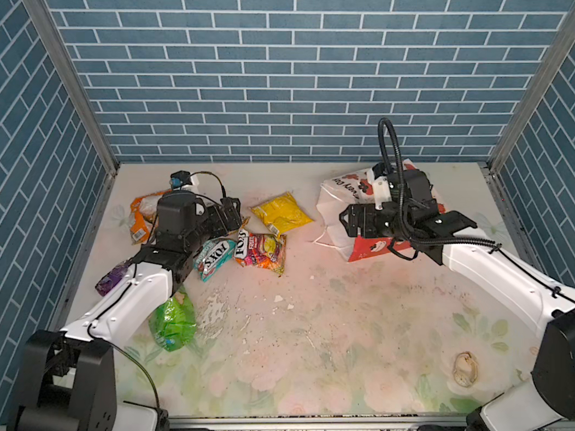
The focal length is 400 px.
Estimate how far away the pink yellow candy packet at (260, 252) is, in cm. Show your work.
Opposite edges: (234, 249), (285, 254)
Real span ≈ 12.7 cm
Span in pixels = sqrt((285 - 234)^2 + (254 - 249)^2) = 51 px
Depth = focal length * real span / span in pixels = 400 * 12.7 / 51 = 99.6 cm
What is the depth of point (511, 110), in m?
1.14
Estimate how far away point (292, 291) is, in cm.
97.7
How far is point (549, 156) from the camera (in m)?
1.04
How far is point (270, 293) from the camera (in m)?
0.97
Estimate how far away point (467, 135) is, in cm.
121.2
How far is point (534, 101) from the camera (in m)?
1.09
